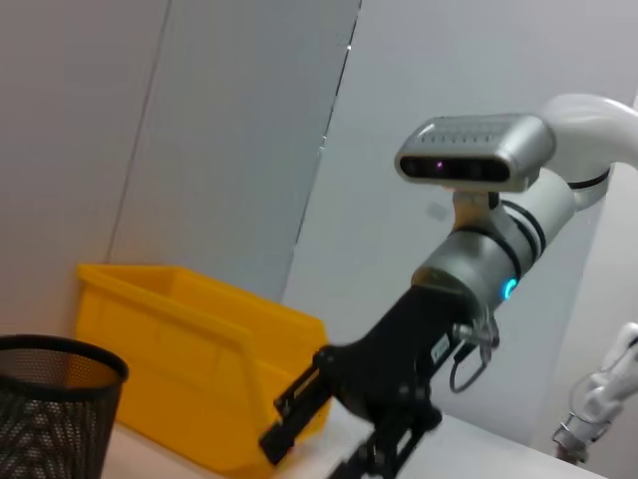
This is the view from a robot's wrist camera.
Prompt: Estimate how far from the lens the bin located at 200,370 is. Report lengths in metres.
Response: Roughly 0.484 metres from the viewpoint.

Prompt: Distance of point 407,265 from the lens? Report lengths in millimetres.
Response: 879 millimetres.

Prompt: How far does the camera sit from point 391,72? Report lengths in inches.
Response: Roughly 35.1 inches from the viewpoint.

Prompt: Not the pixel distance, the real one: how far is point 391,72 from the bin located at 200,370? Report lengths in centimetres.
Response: It comes to 57.4 centimetres.

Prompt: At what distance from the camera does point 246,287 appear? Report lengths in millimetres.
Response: It's 827 millimetres away.

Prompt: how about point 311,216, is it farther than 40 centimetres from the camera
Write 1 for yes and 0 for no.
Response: 1

